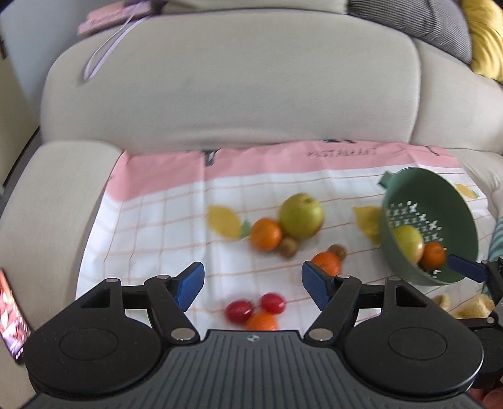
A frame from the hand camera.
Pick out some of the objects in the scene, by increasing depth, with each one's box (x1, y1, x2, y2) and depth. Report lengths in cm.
1. orange fruit: [246, 312, 278, 331], 24.5 cm
2. green apple: [394, 225, 424, 265], 27.3 cm
3. orange fruit: [312, 251, 341, 276], 27.6 cm
4. orange fruit: [419, 242, 446, 271], 28.0 cm
5. green apple: [279, 193, 325, 239], 29.3 cm
6. small brown fruit: [328, 244, 347, 261], 30.3 cm
7. orange fruit: [250, 218, 283, 252], 30.7 cm
8. small brown fruit: [277, 237, 298, 259], 30.9 cm
9. green colander: [379, 168, 478, 286], 34.6 cm
10. beige sofa: [0, 10, 503, 328], 39.6 cm

